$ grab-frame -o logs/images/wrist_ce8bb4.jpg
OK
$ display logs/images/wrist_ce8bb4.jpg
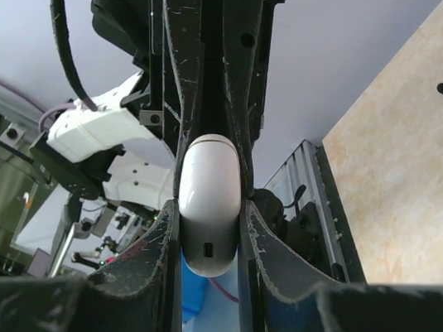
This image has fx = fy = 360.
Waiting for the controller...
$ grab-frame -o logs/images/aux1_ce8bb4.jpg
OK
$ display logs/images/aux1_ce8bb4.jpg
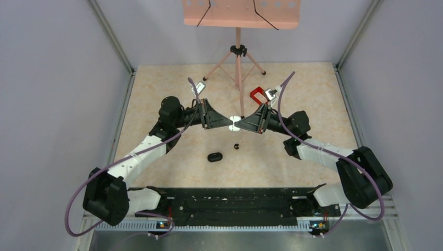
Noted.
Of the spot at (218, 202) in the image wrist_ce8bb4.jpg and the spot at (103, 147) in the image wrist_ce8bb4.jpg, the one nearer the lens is the spot at (218, 202) in the image wrist_ce8bb4.jpg.
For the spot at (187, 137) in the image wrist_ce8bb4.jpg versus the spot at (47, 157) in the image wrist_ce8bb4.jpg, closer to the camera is the spot at (187, 137) in the image wrist_ce8bb4.jpg.
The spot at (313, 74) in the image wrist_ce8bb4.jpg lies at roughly 73.0cm from the camera.
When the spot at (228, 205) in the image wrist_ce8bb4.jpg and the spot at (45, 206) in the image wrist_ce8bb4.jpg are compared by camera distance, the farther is the spot at (45, 206) in the image wrist_ce8bb4.jpg.
